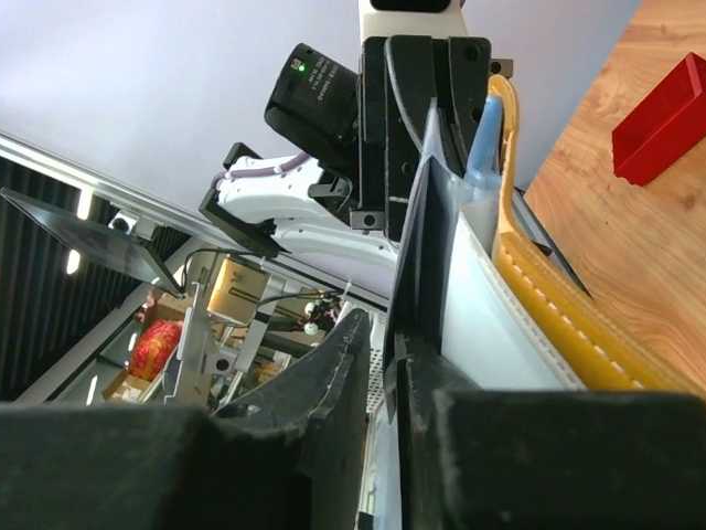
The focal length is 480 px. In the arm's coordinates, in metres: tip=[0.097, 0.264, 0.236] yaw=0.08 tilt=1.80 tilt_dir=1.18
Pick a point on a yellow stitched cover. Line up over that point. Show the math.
Yellow stitched cover: at (555, 297)
Where the gripper would land: right of the picture
Offset right in the picture ≈ 0.043 m (measured parallel to the ground, though from here the point appears left of the landing spot)
Offset up in the picture ≈ -0.045 m
Picture right, in the arm's axes = (cos(yaw), sin(yaw)) = (cos(0.08), sin(0.08)) = (0.997, 0.080)
Picture up, in the arm's axes = (-sin(yaw), cos(yaw)) = (-0.080, 0.997)
Move = offset right · picture right + offset up · picture up = 0.043 · (0.997, 0.080) + (-0.045) · (-0.080, 0.997) = (0.046, -0.041) m
New position = tip + move = (0.097, 0.264) + (0.046, -0.041) = (0.143, 0.223) m
Length of the move = √(0.046² + (-0.041)²) = 0.062 m
Lined up before moving (within 0.02 m)? 0.062 ≥ 0.02, so no
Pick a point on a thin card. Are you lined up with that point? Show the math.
Thin card: at (419, 265)
Where the gripper would land: right of the picture
Offset right in the picture ≈ 0.021 m (measured parallel to the ground, though from here the point appears left of the landing spot)
Offset up in the picture ≈ 0.003 m
Picture right, in the arm's axes = (cos(yaw), sin(yaw)) = (cos(0.08), sin(0.08)) = (0.997, 0.080)
Picture up, in the arm's axes = (-sin(yaw), cos(yaw)) = (-0.080, 0.997)
Move = offset right · picture right + offset up · picture up = 0.021 · (0.997, 0.080) + 0.003 · (-0.080, 0.997) = (0.021, 0.005) m
New position = tip + move = (0.097, 0.264) + (0.021, 0.005) = (0.118, 0.269) m
Length of the move = √(0.021² + 0.005²) = 0.022 m
Lined up (within 0.02 m)? 0.022 ≥ 0.02, so no
